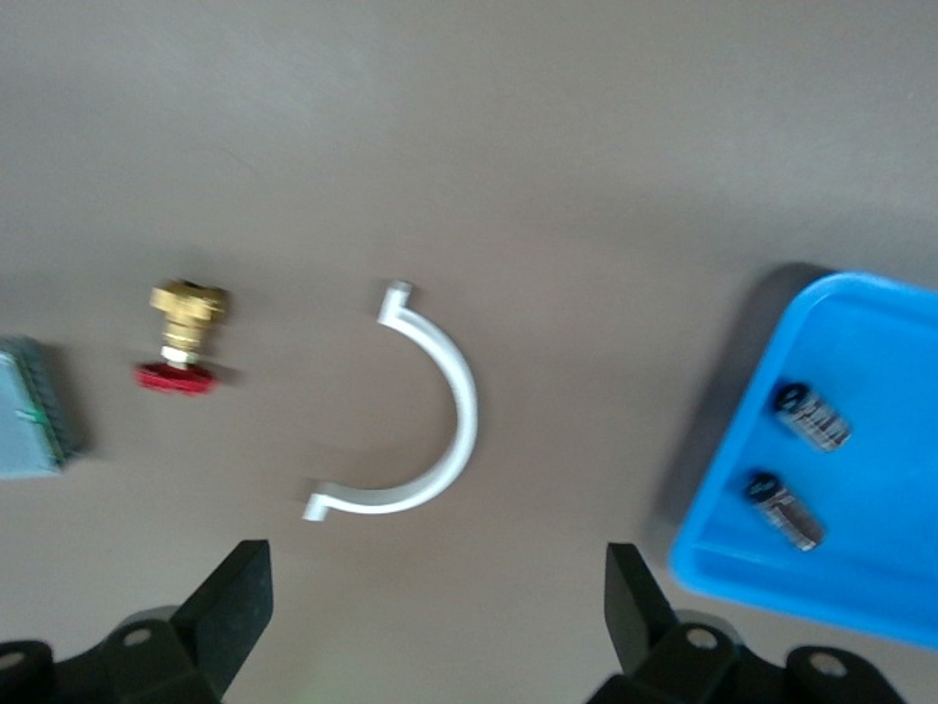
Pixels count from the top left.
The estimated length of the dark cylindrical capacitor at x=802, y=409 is 2.1 inches.
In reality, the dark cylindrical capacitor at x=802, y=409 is 1.0 inches wide.
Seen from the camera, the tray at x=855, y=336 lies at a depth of 15.7 inches.
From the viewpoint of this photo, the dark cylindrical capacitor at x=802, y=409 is 15.2 inches away.
